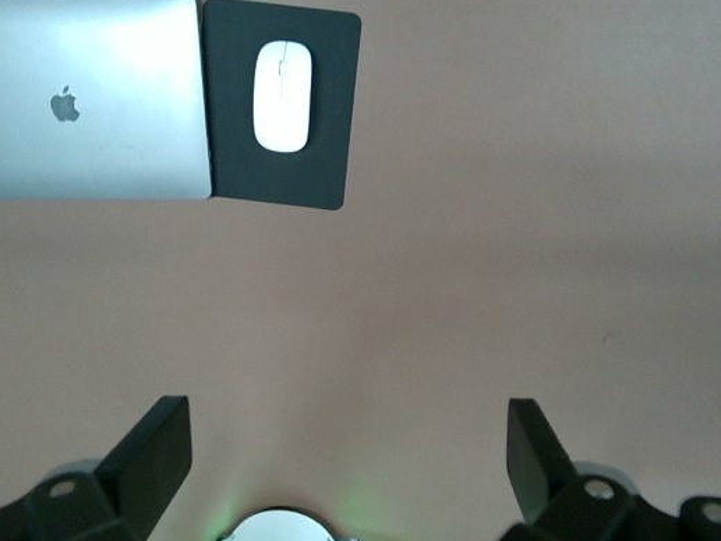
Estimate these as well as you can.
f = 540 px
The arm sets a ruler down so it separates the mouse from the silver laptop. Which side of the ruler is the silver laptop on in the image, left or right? left
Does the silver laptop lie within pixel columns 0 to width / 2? yes
